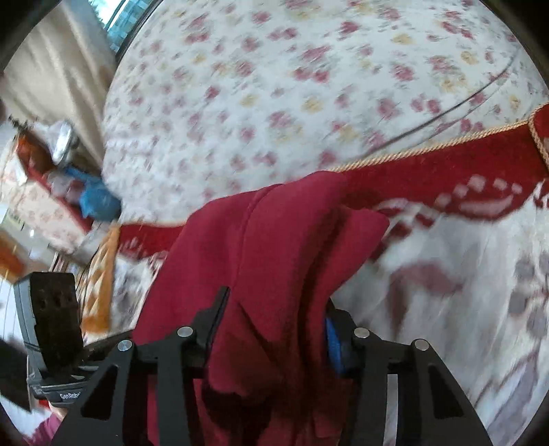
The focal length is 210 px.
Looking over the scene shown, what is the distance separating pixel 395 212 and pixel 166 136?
1.632 feet

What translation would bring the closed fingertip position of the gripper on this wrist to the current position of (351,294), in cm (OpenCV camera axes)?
(6.9, 1.3, 3.9)

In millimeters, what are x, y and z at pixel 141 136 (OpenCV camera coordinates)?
(-363, -281, 460)

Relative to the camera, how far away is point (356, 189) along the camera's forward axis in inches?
10.00

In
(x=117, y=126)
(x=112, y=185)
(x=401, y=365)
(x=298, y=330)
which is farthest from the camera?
(x=112, y=185)

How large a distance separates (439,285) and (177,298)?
7.85 inches

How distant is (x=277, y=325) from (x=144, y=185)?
628 mm

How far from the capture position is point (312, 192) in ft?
0.379

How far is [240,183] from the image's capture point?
379 millimetres

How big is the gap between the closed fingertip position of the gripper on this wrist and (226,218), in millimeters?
62

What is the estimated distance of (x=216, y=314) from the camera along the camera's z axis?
9.0 cm

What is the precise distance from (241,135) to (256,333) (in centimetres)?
32.0

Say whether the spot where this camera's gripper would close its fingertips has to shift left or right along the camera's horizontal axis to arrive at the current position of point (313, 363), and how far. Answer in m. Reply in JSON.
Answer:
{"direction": "right", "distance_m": 0.018}

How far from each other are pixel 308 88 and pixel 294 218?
0.785 feet

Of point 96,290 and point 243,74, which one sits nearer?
point 243,74

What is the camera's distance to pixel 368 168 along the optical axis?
25.5 centimetres

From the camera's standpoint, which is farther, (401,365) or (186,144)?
(186,144)

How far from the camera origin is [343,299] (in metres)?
0.170

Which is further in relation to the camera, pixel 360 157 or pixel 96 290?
pixel 96 290

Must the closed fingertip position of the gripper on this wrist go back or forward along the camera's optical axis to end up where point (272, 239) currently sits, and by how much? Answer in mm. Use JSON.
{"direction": "back", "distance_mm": 21}

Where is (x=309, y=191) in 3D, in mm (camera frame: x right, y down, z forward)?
(22, -26, 117)

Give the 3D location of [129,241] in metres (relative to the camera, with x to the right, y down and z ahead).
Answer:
(-0.439, 0.015, 0.548)

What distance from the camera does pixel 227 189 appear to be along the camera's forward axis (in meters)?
0.400

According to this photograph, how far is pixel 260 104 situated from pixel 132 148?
0.471 m

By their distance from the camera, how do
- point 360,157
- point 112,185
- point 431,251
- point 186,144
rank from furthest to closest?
1. point 112,185
2. point 186,144
3. point 360,157
4. point 431,251

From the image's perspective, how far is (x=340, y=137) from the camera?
0.839ft

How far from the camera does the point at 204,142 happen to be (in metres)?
0.367
